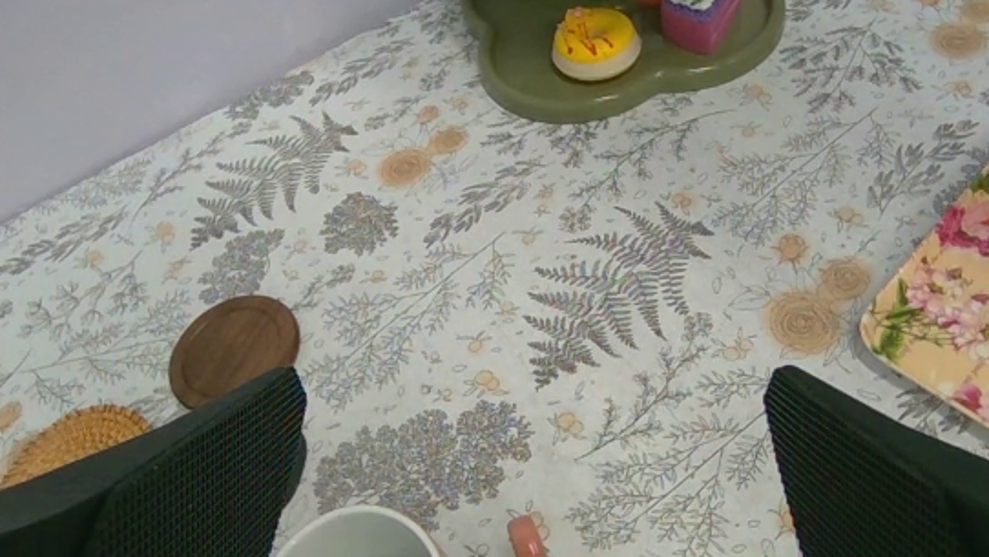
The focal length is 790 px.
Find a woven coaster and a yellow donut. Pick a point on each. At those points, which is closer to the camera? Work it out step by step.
Woven coaster: at (92, 428), depth ≈ 50.7 cm
Yellow donut: at (595, 48), depth ≈ 59.5 cm
Depths: 50.7 < 59.5
Closer: woven coaster
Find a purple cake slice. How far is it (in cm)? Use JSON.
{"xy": [697, 11], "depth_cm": 59.1}
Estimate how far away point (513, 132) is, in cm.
60.2
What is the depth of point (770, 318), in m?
0.474
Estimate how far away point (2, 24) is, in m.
0.551
